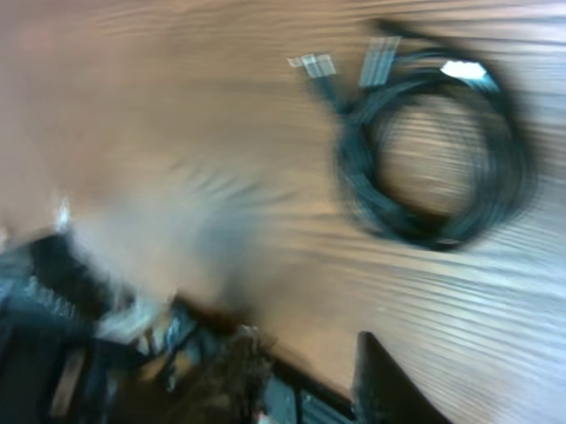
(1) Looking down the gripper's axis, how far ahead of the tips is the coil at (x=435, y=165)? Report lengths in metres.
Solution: approx. 0.159 m
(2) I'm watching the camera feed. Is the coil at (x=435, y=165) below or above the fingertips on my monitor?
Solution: above
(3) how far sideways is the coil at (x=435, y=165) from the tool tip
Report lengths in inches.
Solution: 3.0 in right
